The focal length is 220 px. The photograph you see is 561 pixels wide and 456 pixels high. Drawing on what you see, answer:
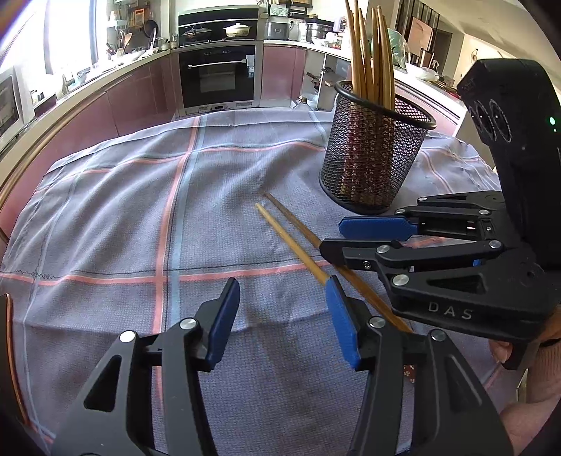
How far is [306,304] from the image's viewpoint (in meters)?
0.129

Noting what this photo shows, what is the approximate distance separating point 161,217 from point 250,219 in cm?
7.6

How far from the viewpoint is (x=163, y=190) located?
177 millimetres

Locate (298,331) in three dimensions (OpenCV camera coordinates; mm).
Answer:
(10, 62, 118)

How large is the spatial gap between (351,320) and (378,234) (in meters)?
0.087

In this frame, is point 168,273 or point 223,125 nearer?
point 168,273

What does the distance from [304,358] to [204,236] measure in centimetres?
10.9

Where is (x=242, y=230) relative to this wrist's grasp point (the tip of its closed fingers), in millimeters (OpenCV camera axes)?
(-30, -32, 30)

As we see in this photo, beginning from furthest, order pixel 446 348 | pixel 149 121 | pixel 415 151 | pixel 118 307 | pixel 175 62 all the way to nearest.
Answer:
pixel 175 62, pixel 149 121, pixel 415 151, pixel 118 307, pixel 446 348

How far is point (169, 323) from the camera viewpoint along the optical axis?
4.32 inches

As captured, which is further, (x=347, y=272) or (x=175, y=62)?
(x=175, y=62)

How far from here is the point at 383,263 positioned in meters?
0.099

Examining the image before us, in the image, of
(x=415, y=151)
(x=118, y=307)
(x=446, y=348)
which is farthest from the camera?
(x=415, y=151)

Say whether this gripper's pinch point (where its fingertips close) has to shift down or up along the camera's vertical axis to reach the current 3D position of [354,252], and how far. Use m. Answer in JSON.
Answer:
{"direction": "up", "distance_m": 0.020}

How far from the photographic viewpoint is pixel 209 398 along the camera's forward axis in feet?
0.282

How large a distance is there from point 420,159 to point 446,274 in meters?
0.254

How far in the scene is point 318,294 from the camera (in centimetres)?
13.4

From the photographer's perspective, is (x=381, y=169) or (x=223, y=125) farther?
(x=223, y=125)

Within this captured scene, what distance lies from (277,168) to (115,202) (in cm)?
16.6

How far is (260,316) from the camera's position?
0.399ft

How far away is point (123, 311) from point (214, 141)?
0.676 ft

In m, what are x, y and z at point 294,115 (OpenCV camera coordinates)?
(0.019, -0.167, 0.292)

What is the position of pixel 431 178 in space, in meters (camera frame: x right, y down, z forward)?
(0.204, -0.066, 0.238)

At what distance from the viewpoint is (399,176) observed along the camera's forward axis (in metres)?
0.159

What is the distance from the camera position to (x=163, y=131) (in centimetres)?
24.0

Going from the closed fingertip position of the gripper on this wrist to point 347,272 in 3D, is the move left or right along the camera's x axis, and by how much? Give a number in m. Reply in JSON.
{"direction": "right", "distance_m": 0.045}

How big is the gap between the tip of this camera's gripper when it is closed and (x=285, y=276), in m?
0.010
